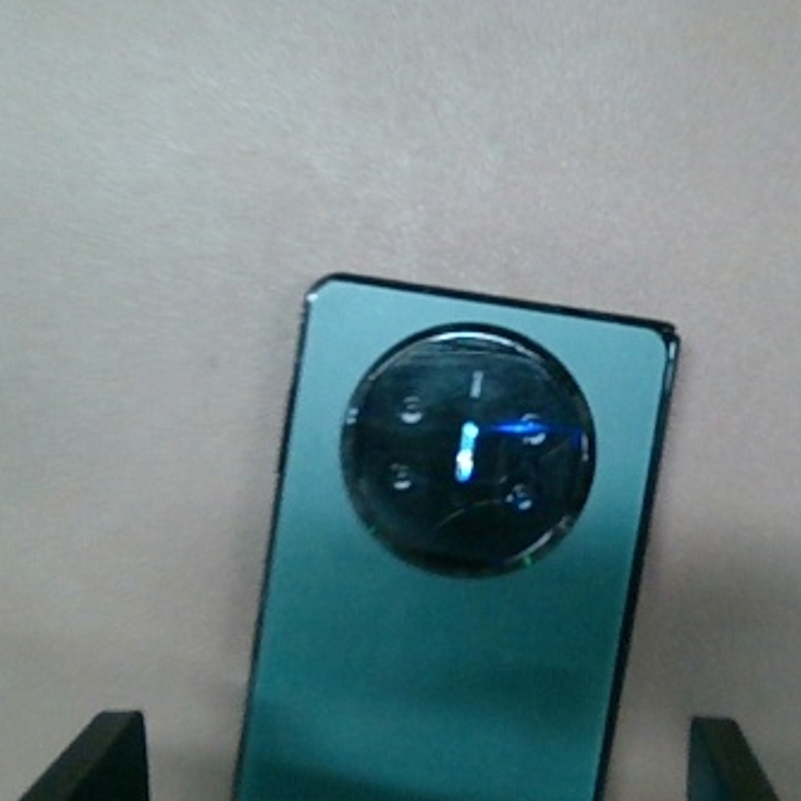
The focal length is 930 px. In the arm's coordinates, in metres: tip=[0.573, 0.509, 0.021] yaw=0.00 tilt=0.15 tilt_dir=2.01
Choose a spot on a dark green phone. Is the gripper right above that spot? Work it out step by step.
Dark green phone: pixel (445, 665)
Where the gripper would land: (431, 721)
Gap right in the picture ≈ 0.003 m
Gap up in the picture ≈ 0.010 m
Picture right, in the arm's axes = (cos(yaw), sin(yaw)) = (cos(0.00), sin(0.00)) = (1.000, 0.000)
Picture up, in the arm's axes = (-sin(yaw), cos(yaw)) = (0.000, 1.000)
Move = gap right · picture right + gap up · picture up = 0.003 · (1.000, 0.000) + 0.010 · (0.000, 1.000) = (0.003, 0.010) m
New position = tip + move = (0.573, 0.509) + (0.003, 0.010) = (0.576, 0.519) m
Length of the move = √(0.003² + 0.010²) = 0.010 m
Lined up (within 0.02 m)? 0.010 < 0.02, so yes
